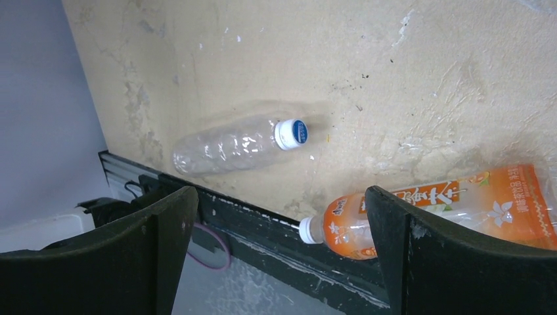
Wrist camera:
> Need the farther of pixel 175,128 and pixel 368,58 from the camera.
pixel 175,128
> So how much further back is pixel 138,75 than pixel 521,237, then (centimeters)?
roughly 31.7 centimeters
> Which one's nearer, pixel 83,216 or pixel 67,86?
pixel 83,216
> In this picture, how far from the camera is pixel 330,56 (centimeters)?
roughly 27.6 centimeters
